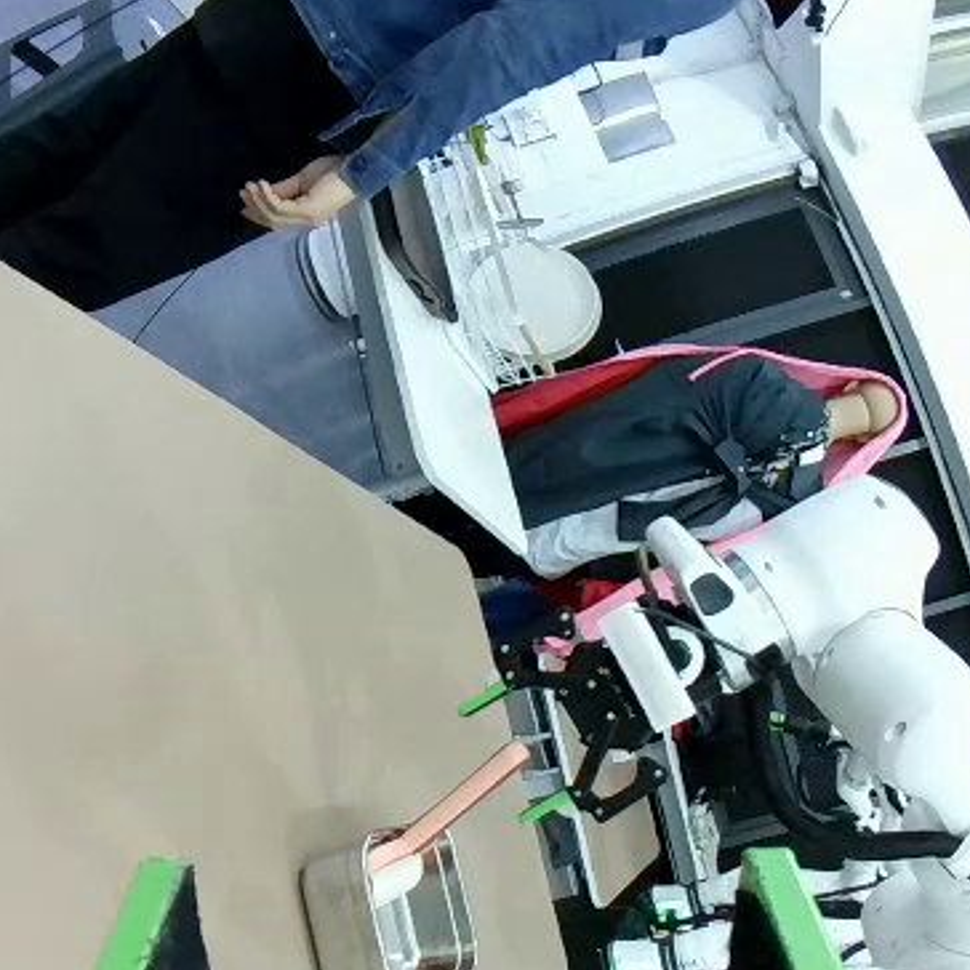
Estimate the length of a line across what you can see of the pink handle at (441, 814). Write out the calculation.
True size ≈ 13.6 cm
Edge pixels: (370, 871), (527, 747)
Apparent size = √((527 − 370)² + (871 − 747)²) = 200 px
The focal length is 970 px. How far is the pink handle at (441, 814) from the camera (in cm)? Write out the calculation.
Distance = focal length × true size / apparent size = 970 × 13.6 / 200 = 66.0 cm
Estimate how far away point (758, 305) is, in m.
4.841
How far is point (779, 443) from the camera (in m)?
1.969
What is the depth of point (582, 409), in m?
2.123
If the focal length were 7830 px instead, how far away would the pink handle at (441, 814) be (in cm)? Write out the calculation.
Distance = focal length × true size / apparent size = 7830 × 13.6 / 200 = 532.4 cm
